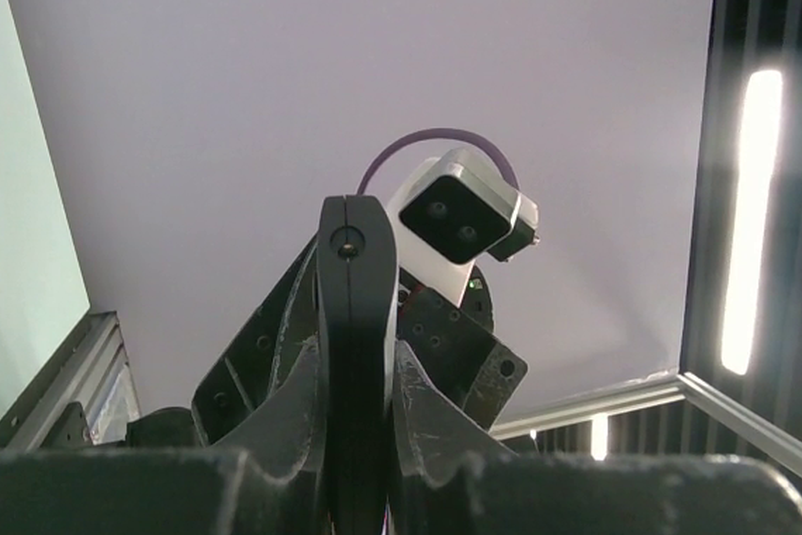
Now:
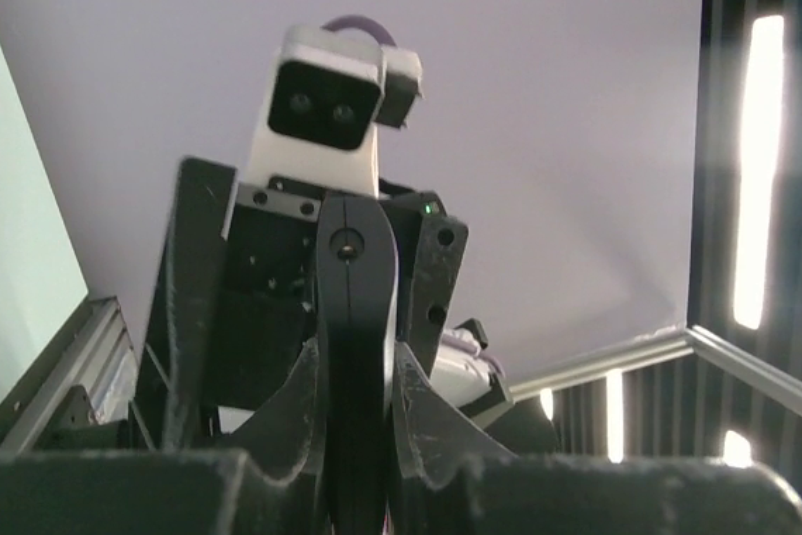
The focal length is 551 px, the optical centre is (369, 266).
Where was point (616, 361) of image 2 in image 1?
[607, 404]
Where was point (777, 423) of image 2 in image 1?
hidden
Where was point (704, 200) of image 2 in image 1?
[696, 245]
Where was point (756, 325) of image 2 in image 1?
[743, 372]
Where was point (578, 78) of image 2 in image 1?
[586, 124]
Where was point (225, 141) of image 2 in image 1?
[237, 164]
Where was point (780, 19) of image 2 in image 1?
[776, 75]
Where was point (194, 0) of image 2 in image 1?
[218, 26]
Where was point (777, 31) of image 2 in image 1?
[773, 87]
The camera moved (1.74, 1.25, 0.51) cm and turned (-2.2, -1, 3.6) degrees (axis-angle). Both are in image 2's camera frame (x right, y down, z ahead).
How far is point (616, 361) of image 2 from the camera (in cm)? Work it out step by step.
Same point in image 1: (607, 404)
Lens distortion: small
Without the rotation = (607, 404) rotated by (2.2, 1, -3.6) degrees = (624, 367)
Shift in x = 624 − 616 = 8 px, too small to triangulate
Estimated depth ≈ 98.0 cm
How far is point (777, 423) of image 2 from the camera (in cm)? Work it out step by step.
Same point in image 1: hidden, so can't triangulate
Estimated depth ≈ 219.8 cm
